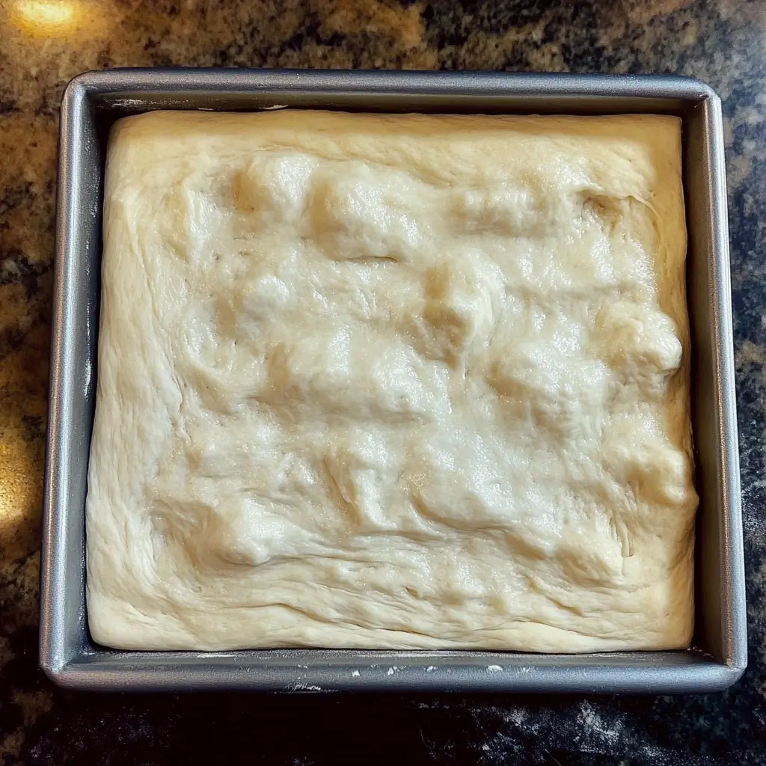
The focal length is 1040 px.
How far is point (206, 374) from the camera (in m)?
0.38
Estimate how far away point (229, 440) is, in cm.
38.2
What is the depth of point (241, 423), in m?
0.39
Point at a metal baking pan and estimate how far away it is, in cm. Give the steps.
Pixel: (340, 664)
Opposite edges: (56, 342), (731, 439)
Span in the image = √((731 - 56)² + (439 - 342)²) = 682 px
True span ≈ 24.5 cm
Depth = focal length × true span / span in the image = 1040 × 24.5 / 682 = 37.4 cm
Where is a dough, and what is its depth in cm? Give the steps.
Pixel: (390, 386)
Opposite edges: (100, 390), (689, 381)
Span in the image = √((689 - 100)² + (390 - 381)²) = 589 px
True span ≈ 21.7 cm
Depth = focal length × true span / span in the image = 1040 × 21.7 / 589 = 38.3 cm
